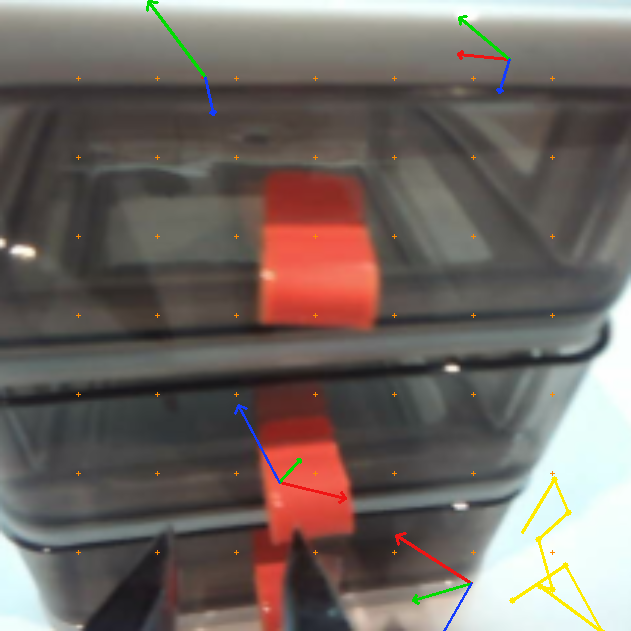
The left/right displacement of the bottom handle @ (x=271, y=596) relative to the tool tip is 0.4 centimeters to the right.
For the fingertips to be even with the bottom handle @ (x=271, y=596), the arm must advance 3.3 centimeters.
